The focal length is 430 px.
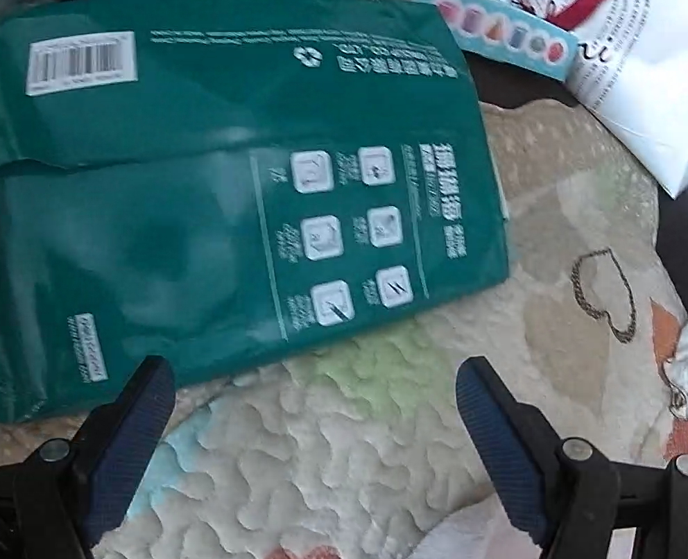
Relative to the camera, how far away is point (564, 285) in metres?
0.36

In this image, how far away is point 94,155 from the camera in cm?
15.9

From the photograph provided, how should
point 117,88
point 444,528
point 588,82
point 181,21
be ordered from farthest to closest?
point 588,82
point 444,528
point 181,21
point 117,88

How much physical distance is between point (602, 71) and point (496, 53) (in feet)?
0.52

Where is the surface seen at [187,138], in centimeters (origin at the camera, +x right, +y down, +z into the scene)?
(-7.3, -6.5, 18.1)

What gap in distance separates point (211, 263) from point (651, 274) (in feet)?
1.74

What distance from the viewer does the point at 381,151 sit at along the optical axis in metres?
0.23

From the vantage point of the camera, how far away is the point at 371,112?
23.1cm

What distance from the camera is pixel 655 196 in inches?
19.55

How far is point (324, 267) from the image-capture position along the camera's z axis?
22.0 cm

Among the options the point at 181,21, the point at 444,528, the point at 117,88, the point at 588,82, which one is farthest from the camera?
the point at 588,82

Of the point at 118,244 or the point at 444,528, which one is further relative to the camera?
the point at 444,528

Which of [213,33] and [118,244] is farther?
[213,33]

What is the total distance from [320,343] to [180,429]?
8.5cm

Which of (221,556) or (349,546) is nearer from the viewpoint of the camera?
(221,556)

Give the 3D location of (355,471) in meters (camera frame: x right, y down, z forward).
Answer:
(0.007, 0.103, 0.212)

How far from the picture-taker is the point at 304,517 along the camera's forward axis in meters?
0.19

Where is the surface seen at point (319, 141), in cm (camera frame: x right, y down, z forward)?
(-1.2, -7.2, 21.4)

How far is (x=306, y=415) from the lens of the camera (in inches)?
8.61

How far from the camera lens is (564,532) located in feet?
0.17

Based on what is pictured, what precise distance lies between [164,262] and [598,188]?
0.51m

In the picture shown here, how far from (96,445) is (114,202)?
0.422 ft

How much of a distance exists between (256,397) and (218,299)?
0.190 ft
